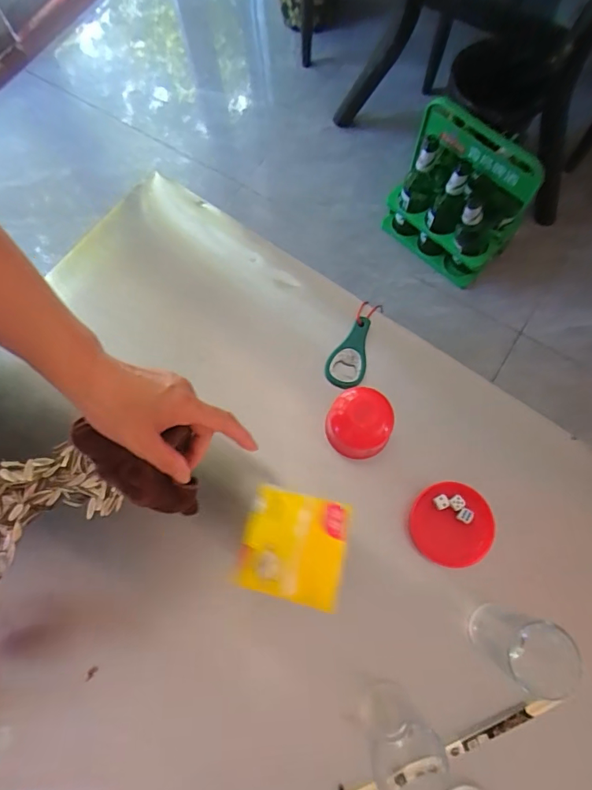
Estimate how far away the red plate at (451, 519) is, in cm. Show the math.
Endpoints: (406, 525), (495, 525)
Actual size: about 9.1 cm
Apparent size = 495 - 406 = 89 px
Focal length: about 460 px
Depth = focal length * actual size / apparent size = 460 * 9.1 / 89 = 47.0 cm
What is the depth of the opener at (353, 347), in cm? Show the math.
Endpoints: (366, 300), (341, 389)
Actual size: about 10.9 cm
Apparent size = sqrt((366 - 341)^2 + (389 - 300)^2) = 92 px
Depth = focal length * actual size / apparent size = 460 * 10.9 / 92 = 54.5 cm
